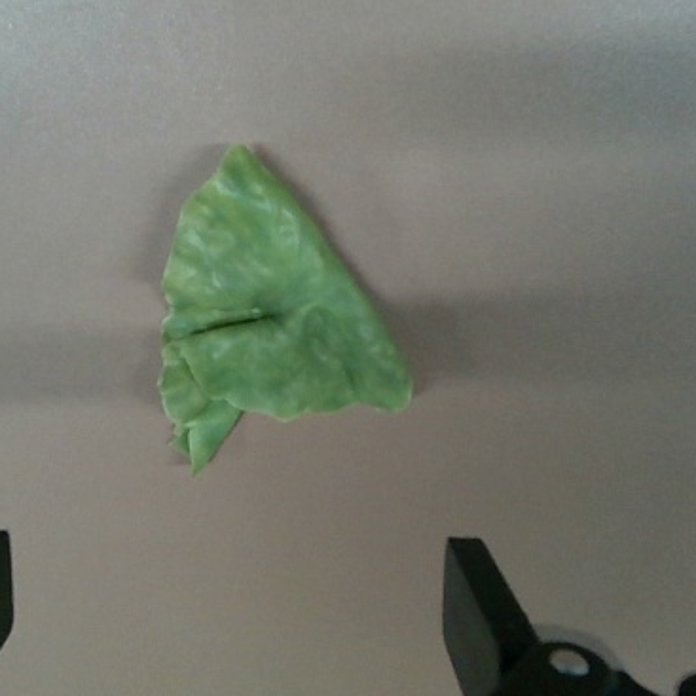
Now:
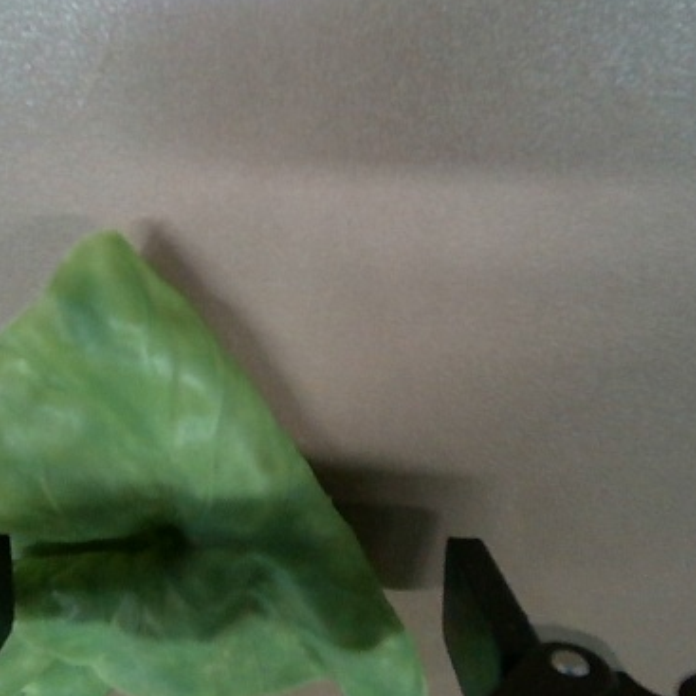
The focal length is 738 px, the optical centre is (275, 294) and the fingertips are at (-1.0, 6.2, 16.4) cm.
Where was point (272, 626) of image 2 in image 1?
[328, 356]
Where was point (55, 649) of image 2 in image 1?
[209, 390]
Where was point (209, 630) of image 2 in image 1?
[295, 357]
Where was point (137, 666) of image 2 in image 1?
[255, 384]
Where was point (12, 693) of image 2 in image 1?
[186, 419]
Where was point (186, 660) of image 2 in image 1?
[283, 377]
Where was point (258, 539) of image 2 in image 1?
[320, 299]
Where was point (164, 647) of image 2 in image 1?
[271, 368]
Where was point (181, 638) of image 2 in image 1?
[280, 362]
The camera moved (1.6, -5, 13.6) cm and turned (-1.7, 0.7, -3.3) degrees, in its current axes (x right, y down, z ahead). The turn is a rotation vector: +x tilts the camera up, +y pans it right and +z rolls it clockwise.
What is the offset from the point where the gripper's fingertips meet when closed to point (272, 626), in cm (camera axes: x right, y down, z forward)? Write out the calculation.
In image 1: (328, 356)
Lens distortion: small
Without the rotation = (328, 356) rotated by (1.7, -0.7, 3.3) degrees = (316, 337)
Disparity in y = 337 - 626 = -289 px
Pixels from centre = 337 - 294 = 43 px
Depth = (focal length * move down - pixels from centre * move ahead) / disparity = (738 * (-5) - 43 * 13.6) / (-289) = (-3690 - 584.8) / (-289) = -4274.8 / (-289) = 14.8 cm
Right of the camera = (x - centre x) * depth / focal length = (272 - 275) * 14.8 / 738 = -0.1 cm
Down from the camera = (y - centre y) * depth / focal length = (626 - 294) * 14.8 / 738 = 6.7 cm
From the fingertips = (right, down, depth) - fingertips = (-0.1, 6.7, 14.8) - (-1.0, 6.2, 16.4) = (0.9, 0.5, -1.6) cm
Would closing now pinch that exact spot? yes
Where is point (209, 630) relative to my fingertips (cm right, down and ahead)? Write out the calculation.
In image 1: (295, 357)
Lens distortion: small
Without the rotation = (295, 357) rotated by (1.7, -0.7, 3.3) degrees = (283, 336)
Disparity in y = 336 - 630 = -294 px
Pixels from centre = 336 - 294 = 42 px
Depth = (focal length * move down - pixels from centre * move ahead) / disparity = (738 * (-5) - 42 * 13.6) / (-294) = (-3690 - 571.2) / (-294) = -4261.2 / (-294) = 14.5 cm
Right of the camera = (x - centre x) * depth / focal length = (209 - 275) * 14.5 / 738 = -1.3 cm
Down from the camera = (y - centre y) * depth / focal length = (630 - 294) * 14.5 / 738 = 6.6 cm
From the fingertips = (right, down, depth) - fingertips = (-1.3, 6.6, 14.5) - (-1.0, 6.2, 16.4) = (-0.3, 0.4, -1.9) cm
Would closing now pinch that exact spot? yes
